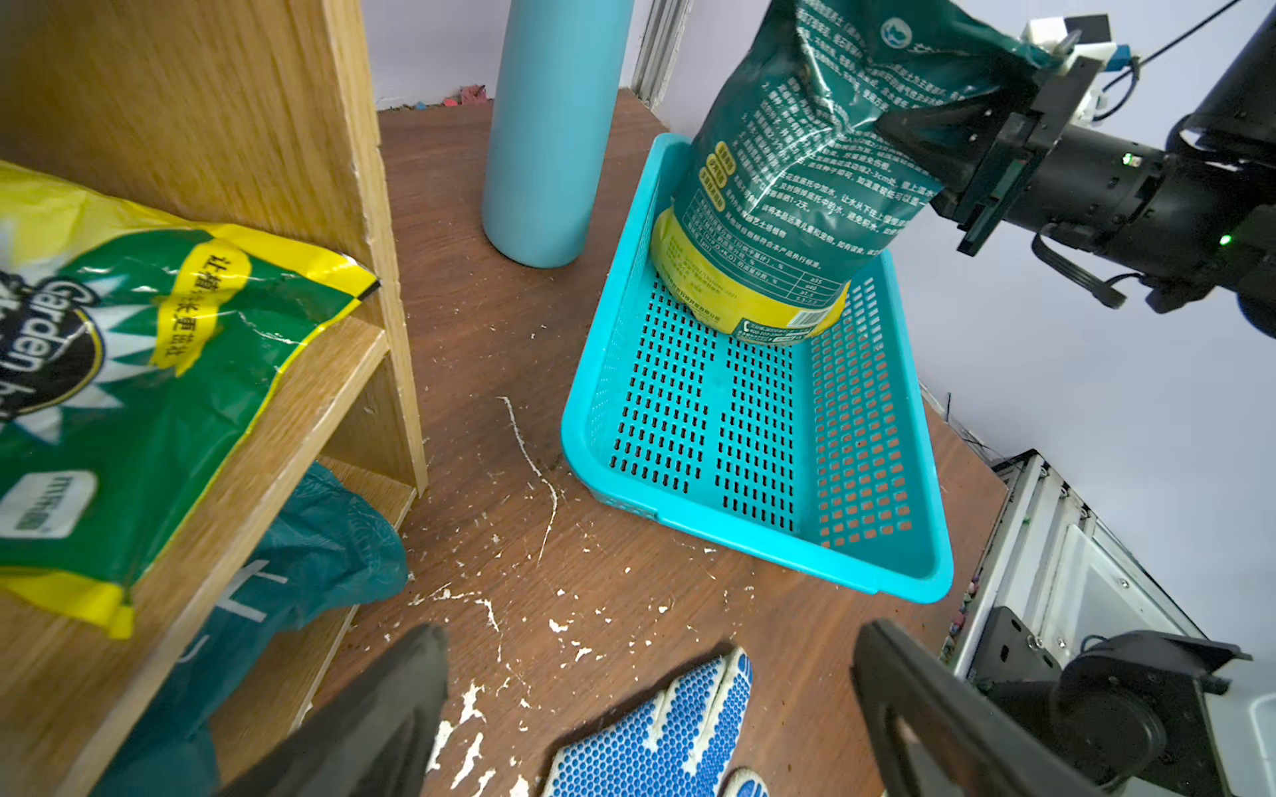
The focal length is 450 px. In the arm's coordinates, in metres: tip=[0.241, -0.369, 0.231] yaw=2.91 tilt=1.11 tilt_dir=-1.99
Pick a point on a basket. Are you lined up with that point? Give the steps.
Basket: pixel (764, 446)
Spot straight below the gripper: (516, 697)
Gap right in the picture: about 0.197 m
Gap up in the picture: about 0.186 m
Picture right, in the arm's axes = (cos(yaw), sin(yaw)) = (cos(2.91), sin(2.91)) = (-0.973, 0.230)
Picture up, in the arm's axes = (-sin(yaw), cos(yaw)) = (-0.230, -0.973)
Move = gap right * picture right + gap up * picture up = 0.197 * (-0.973, 0.230) + 0.186 * (-0.230, -0.973) = (-0.234, -0.136) m
New position = tip + move = (0.241, -0.369) + (-0.234, -0.136) = (0.007, -0.505) m
Length of the move = sqrt((-0.234)^2 + (-0.136)^2) = 0.271 m
Lined up (within 0.02 m)? 0.271 >= 0.02, so no
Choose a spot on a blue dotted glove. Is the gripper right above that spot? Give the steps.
Blue dotted glove: pixel (662, 754)
Spot straight below the gripper: (516, 697)
Gap right in the picture: about 0.085 m
Gap up in the picture: about -0.026 m
Picture right, in the arm's axes = (cos(yaw), sin(yaw)) = (cos(2.91), sin(2.91)) = (-0.973, 0.230)
Picture up, in the arm's axes = (-sin(yaw), cos(yaw)) = (-0.230, -0.973)
Move = gap right * picture right + gap up * picture up = 0.085 * (-0.973, 0.230) + (-0.026) * (-0.230, -0.973) = (-0.077, 0.045) m
New position = tip + move = (0.241, -0.369) + (-0.077, 0.045) = (0.164, -0.324) m
Length of the move = sqrt((-0.077)^2 + 0.045^2) = 0.089 m
Lined up (within 0.02 m)? 0.089 >= 0.02, so no
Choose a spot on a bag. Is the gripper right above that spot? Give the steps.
Bag: pixel (795, 194)
Spot straight below the gripper: (516, 697)
Gap right in the picture: about 0.135 m
Gap up in the picture: about 0.283 m
Picture right, in the arm's axes = (cos(yaw), sin(yaw)) = (cos(2.91), sin(2.91)) = (-0.973, 0.230)
Picture up, in the arm's axes = (-sin(yaw), cos(yaw)) = (-0.230, -0.973)
Move = gap right * picture right + gap up * picture up = 0.135 * (-0.973, 0.230) + 0.283 * (-0.230, -0.973) = (-0.196, -0.244) m
New position = tip + move = (0.241, -0.369) + (-0.196, -0.244) = (0.045, -0.613) m
Length of the move = sqrt((-0.196)^2 + (-0.244)^2) = 0.313 m
Lined up (within 0.02 m)? 0.313 >= 0.02, so no
